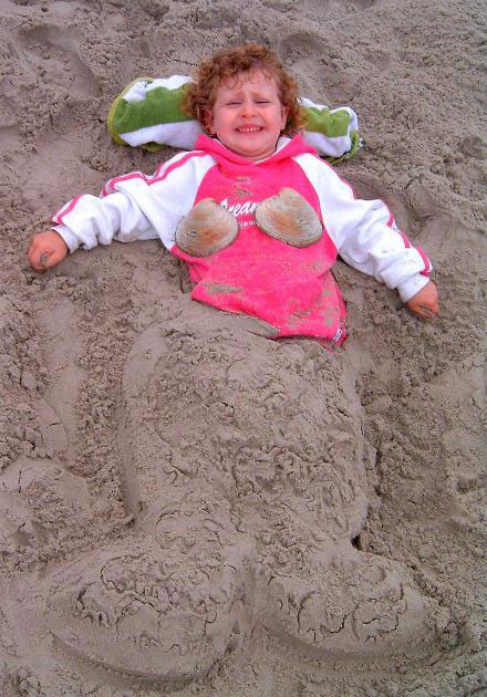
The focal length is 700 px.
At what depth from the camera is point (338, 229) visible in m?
2.70

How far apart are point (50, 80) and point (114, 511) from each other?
1924mm

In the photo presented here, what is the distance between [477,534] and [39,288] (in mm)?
1681

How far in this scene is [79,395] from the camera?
2.30 metres

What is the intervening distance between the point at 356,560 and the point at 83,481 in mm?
826

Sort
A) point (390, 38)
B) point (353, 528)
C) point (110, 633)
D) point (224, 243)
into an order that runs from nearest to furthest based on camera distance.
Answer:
point (110, 633) → point (353, 528) → point (224, 243) → point (390, 38)

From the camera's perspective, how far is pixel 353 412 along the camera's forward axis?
2.29 metres

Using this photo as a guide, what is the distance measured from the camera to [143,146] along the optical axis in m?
2.92

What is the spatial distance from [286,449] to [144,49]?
6.93ft

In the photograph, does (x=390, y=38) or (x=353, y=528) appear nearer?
(x=353, y=528)

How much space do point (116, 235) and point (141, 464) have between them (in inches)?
39.0

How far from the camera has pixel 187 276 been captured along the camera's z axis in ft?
8.73

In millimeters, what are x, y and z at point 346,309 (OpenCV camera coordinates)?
(398, -151, 2686)

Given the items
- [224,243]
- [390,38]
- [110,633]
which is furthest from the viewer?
[390,38]

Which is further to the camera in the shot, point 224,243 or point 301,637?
point 224,243

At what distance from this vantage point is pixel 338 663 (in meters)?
1.84

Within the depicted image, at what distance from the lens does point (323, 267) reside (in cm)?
260

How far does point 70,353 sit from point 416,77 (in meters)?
2.12

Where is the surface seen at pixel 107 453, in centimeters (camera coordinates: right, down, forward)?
(-42, 32, 217)

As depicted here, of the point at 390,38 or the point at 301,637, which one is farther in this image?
the point at 390,38

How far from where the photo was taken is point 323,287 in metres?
2.56

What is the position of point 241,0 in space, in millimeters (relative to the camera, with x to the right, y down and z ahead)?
(-8, -1655, 3324)

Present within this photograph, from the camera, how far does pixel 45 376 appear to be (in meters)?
2.31
